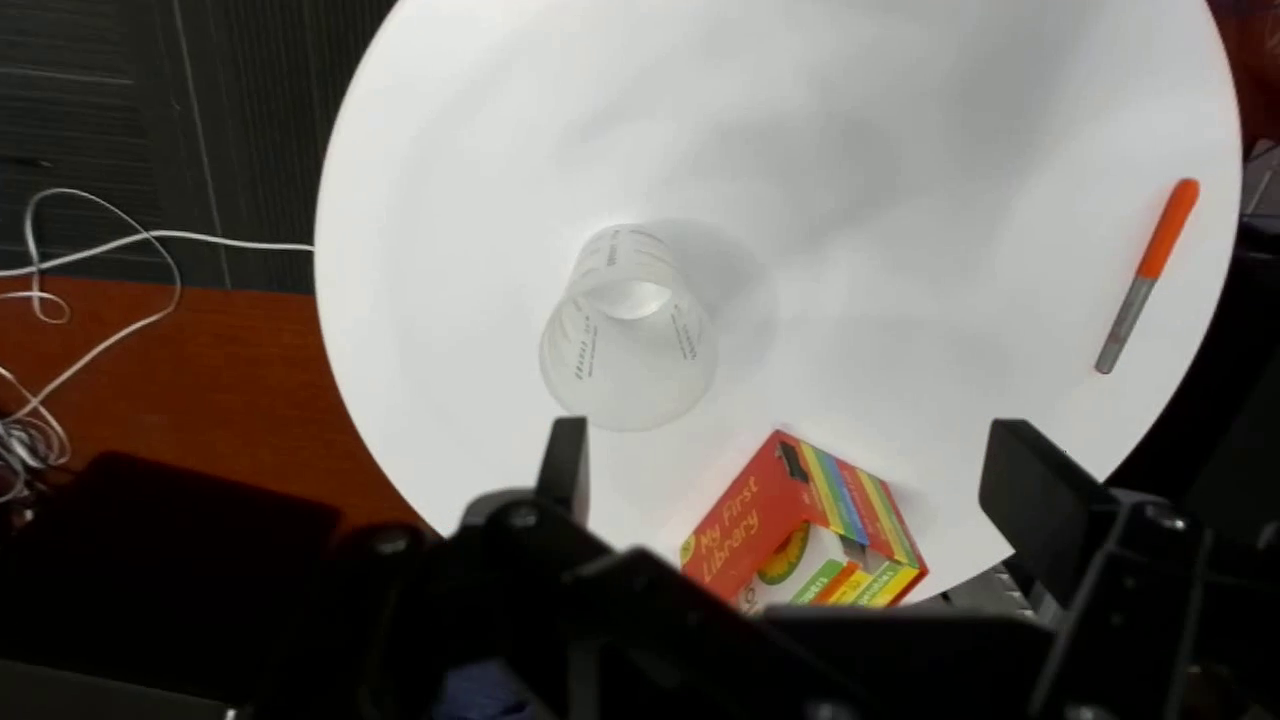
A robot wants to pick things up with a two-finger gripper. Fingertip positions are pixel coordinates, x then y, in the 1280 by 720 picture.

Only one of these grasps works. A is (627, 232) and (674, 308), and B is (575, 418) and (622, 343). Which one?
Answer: B

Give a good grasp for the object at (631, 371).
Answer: [[625, 306], [679, 234]]

